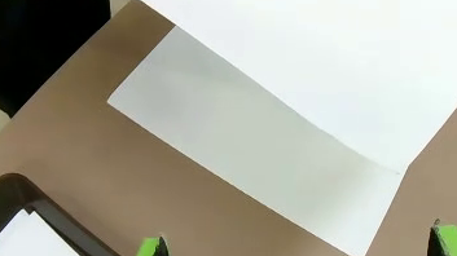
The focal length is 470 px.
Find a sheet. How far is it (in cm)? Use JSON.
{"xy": [185, 95], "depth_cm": 47.3}
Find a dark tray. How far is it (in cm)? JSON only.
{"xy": [12, 194], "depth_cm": 37.1}
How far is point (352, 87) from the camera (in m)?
0.29
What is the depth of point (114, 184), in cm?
41.5
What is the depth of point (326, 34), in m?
0.30
